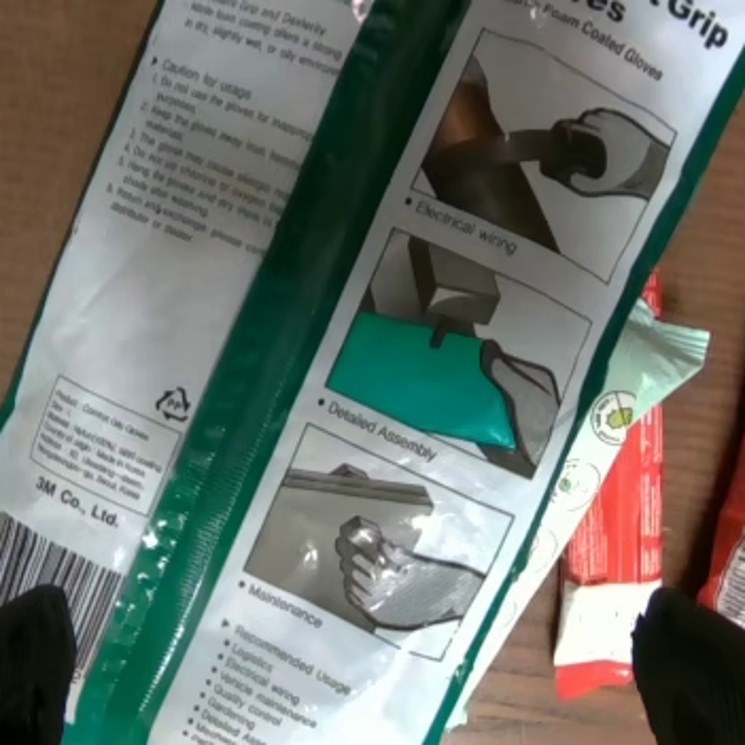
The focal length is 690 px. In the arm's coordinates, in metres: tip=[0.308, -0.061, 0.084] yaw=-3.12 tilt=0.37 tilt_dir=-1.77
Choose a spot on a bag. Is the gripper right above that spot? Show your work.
Bag: pixel (274, 523)
Spot straight below the gripper: (322, 514)
Error right in the picture ≈ -0.010 m
Error up in the picture ≈ -0.003 m
Picture right, in the arm's axes = (cos(yaw), sin(yaw)) = (cos(-3.12), sin(-3.12)) = (-1.000, -0.022)
Picture up, in the arm's axes = (-sin(yaw), cos(yaw)) = (0.022, -1.000)
Move = error right × picture right + error up × picture up = -0.010 × (-1.000, -0.022) + (-0.003) × (0.022, -1.000) = (0.010, 0.003) m
Target = tip + move = (0.308, -0.061) + (0.010, 0.003) = (0.318, -0.058) m
Length of the move = √(0.010² + 0.003²) = 0.010 m
Lined up (within 0.02 m)? 0.010 < 0.02, so yes
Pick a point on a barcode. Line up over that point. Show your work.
Barcode: pixel (30, 563)
Spot straight below the gripper: (322, 514)
Error right in the picture ≈ -0.068 m
Error up in the picture ≈ -0.016 m
Picture right, in the arm's axes = (cos(yaw), sin(yaw)) = (cos(-3.12), sin(-3.12)) = (-1.000, -0.022)
Picture up, in the arm's axes = (-sin(yaw), cos(yaw)) = (0.022, -1.000)
Move = error right × picture right + error up × picture up = -0.068 × (-1.000, -0.022) + (-0.016) × (0.022, -1.000) = (0.068, 0.017) m
Target = tip + move = (0.308, -0.061) + (0.068, 0.017) = (0.376, -0.044) m
Length of the move = √(0.068² + 0.017²) = 0.070 m
Lined up to begin with (within 0.02 m)? 0.070 ≥ 0.02, so no
